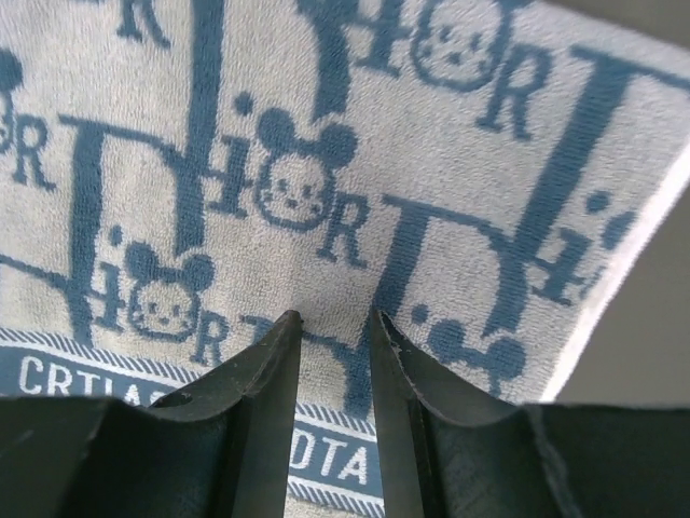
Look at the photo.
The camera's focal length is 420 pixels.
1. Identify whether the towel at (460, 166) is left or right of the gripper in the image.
right
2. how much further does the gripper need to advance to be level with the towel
approx. 1.1 inches
